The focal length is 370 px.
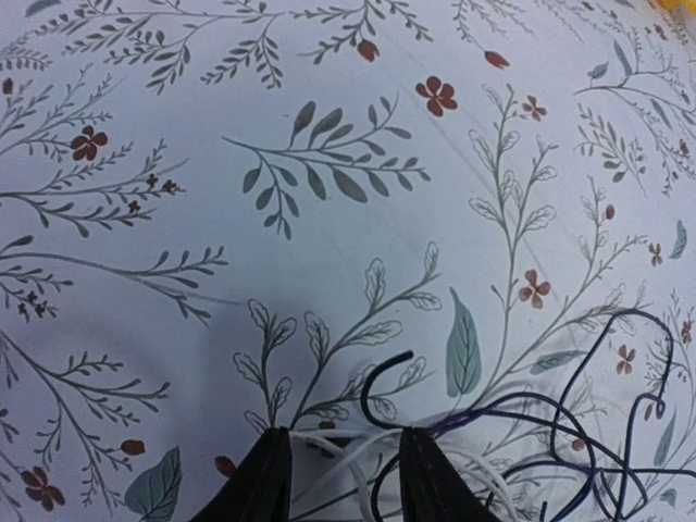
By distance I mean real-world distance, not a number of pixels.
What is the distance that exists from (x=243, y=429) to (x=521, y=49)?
0.615ft

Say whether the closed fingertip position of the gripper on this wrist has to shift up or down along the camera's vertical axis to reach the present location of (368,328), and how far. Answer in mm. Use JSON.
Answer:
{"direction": "up", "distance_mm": 30}

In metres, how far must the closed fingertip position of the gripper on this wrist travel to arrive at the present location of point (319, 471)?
0.019

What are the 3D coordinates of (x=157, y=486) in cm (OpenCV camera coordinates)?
(-6.0, 7.4, 9.3)

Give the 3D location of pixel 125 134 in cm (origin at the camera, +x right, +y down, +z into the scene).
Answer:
(-7.5, -4.2, 10.7)

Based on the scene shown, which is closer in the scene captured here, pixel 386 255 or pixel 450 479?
pixel 450 479

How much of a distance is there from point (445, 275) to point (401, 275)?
0.015m

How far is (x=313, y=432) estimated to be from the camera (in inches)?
4.07

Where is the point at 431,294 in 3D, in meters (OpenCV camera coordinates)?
(0.027, 0.012, 0.115)

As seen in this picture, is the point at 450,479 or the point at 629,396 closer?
the point at 450,479

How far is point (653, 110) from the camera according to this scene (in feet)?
0.496

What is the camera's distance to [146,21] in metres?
0.114

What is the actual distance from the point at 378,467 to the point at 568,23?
0.745ft

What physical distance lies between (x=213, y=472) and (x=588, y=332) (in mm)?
144

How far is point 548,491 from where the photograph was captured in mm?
111

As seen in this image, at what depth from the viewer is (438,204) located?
0.393ft

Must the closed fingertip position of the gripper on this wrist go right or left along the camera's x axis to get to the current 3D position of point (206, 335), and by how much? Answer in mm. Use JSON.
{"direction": "left", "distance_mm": 41}

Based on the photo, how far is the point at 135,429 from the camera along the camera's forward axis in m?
0.095

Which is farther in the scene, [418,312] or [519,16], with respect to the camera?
[519,16]

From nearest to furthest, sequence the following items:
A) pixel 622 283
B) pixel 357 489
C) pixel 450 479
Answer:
pixel 450 479
pixel 357 489
pixel 622 283

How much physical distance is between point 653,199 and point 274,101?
18.1 centimetres

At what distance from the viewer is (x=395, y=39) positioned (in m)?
0.128

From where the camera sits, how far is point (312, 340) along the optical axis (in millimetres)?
107

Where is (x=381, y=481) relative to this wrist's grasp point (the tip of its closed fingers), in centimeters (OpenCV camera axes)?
(1.1, 2.0, 1.0)

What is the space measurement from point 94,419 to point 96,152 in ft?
0.292

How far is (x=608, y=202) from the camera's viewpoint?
0.133m

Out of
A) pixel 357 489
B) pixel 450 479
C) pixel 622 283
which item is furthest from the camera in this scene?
pixel 622 283
